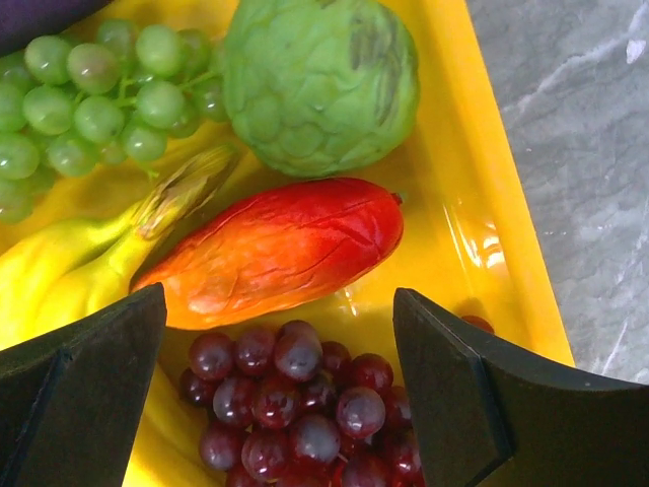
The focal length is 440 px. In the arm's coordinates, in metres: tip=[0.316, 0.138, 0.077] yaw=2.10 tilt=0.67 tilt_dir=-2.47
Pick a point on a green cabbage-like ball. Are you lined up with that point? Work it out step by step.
Green cabbage-like ball: pixel (319, 61)
Spot straight below the gripper: (285, 285)
Gap right in the image ≈ 0.013 m
Gap up in the image ≈ 0.074 m
Image right, in the arm's axes = (cos(yaw), sin(yaw)) = (cos(2.10), sin(2.10)) = (-0.505, 0.863)
Image up, in the arm's axes = (-sin(yaw), cos(yaw)) = (-0.863, -0.505)
Move = gap right × image right + gap up × image up = 0.013 × (-0.505, 0.863) + 0.074 × (-0.863, -0.505) = (-0.070, -0.026) m
Target = tip + move = (0.316, 0.138) + (-0.070, -0.026) = (0.246, 0.112) m
Length of the move = √((-0.070)² + (-0.026)²) = 0.075 m
Lined up (within 0.02 m)? 0.075 ≥ 0.02, so no
